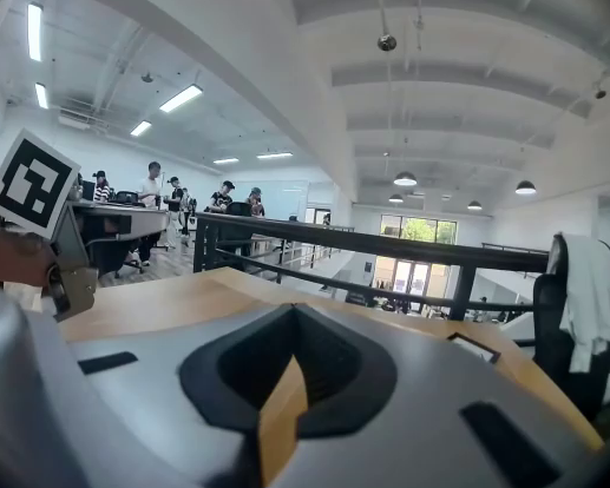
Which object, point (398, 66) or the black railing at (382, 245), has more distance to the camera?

Point (398, 66), it's more distant.

